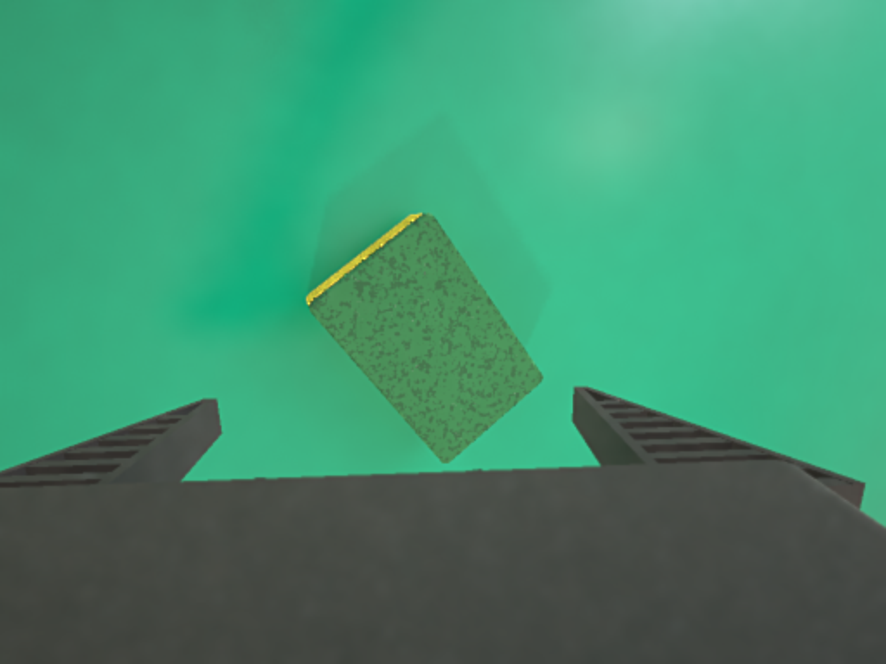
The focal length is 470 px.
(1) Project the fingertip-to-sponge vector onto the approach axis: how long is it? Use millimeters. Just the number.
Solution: 66
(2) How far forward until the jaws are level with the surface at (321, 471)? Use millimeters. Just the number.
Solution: 77
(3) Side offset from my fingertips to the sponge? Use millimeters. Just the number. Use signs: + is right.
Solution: 8
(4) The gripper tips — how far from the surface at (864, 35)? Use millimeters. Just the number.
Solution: 355
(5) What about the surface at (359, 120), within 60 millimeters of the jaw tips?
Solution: No
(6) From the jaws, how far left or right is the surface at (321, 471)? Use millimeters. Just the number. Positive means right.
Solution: -43
